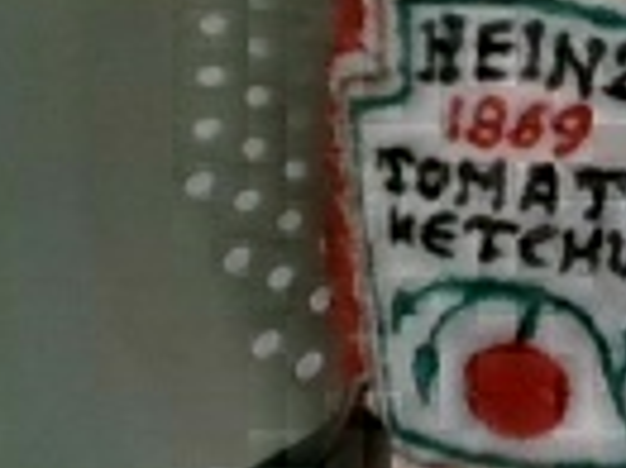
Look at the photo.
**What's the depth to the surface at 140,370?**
From the lens, the surface at 140,370 is about 22.0 cm away.

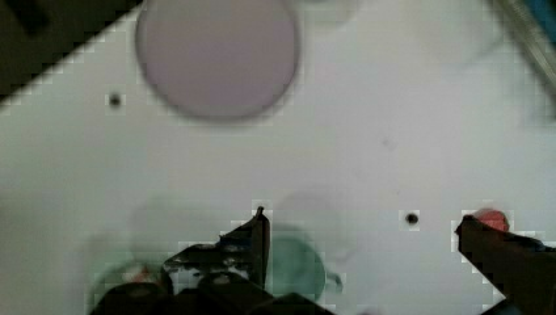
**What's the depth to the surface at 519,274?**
From the lens, the surface at 519,274 is about 12.9 cm away.

